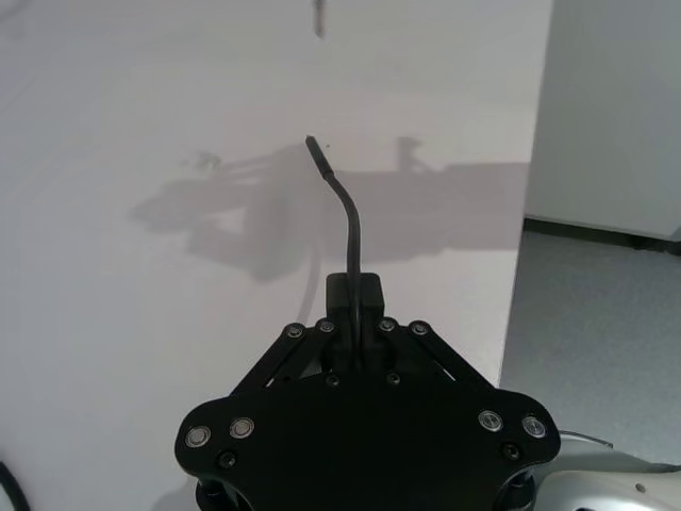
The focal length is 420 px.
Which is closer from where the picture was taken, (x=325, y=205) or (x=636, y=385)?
(x=325, y=205)

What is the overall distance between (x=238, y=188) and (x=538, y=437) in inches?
9.05

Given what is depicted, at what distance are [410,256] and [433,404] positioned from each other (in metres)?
0.150

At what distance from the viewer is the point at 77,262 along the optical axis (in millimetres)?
245

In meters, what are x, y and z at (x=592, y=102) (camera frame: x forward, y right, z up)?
(0.862, 0.526, 0.322)

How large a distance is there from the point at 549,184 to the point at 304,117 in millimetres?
929

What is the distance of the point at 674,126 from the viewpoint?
0.858m

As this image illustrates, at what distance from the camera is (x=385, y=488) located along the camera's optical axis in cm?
8.6

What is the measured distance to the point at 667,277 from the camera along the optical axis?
1.167m

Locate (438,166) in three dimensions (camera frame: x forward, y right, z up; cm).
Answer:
(29.1, 6.9, 6.3)

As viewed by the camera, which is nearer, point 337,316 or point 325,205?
point 337,316

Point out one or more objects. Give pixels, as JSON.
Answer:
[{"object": "cable", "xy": [350, 218]}]

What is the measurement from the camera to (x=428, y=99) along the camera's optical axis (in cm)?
33.1

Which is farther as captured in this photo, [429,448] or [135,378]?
[135,378]

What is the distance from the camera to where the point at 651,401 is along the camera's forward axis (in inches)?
38.32

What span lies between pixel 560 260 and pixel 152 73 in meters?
1.157

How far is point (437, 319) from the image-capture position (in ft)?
0.741

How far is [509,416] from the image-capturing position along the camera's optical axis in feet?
0.332
